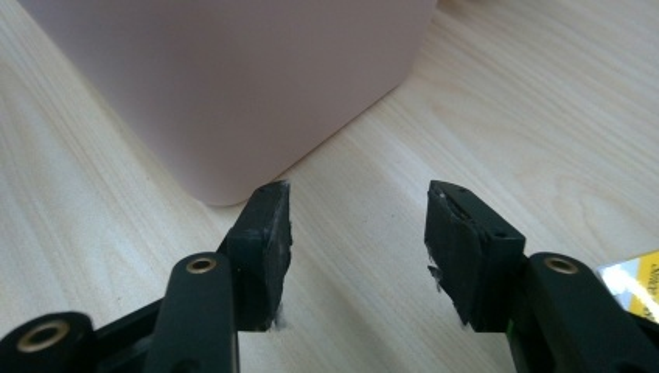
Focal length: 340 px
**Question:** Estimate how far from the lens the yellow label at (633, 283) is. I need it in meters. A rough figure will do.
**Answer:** Maybe 0.09 metres.

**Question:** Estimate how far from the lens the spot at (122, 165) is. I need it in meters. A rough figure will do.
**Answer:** Maybe 0.17 metres.

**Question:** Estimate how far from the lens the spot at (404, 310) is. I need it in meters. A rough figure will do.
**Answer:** Maybe 0.14 metres.

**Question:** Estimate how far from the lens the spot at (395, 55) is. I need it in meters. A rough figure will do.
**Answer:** Maybe 0.16 metres.

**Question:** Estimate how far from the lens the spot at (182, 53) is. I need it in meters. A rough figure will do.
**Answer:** Maybe 0.08 metres.

